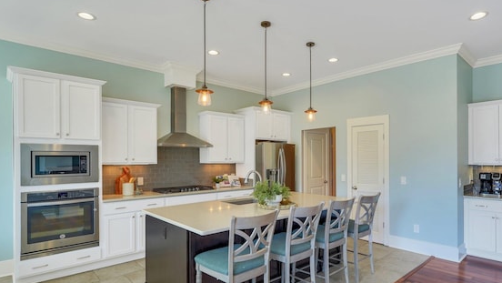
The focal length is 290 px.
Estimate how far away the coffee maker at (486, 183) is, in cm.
441.8
